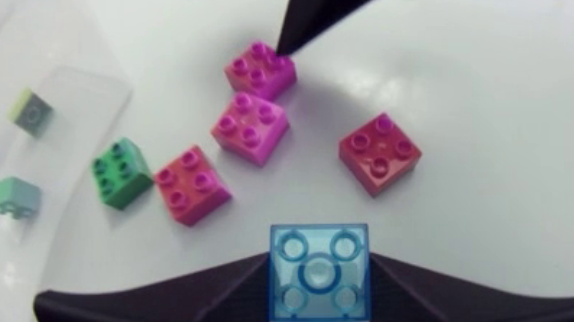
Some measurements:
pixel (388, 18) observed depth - 8.9 in
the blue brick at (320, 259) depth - 3.9 in
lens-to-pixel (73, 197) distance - 7.9 in
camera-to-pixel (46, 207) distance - 8.0 in
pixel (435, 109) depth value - 7.4 in
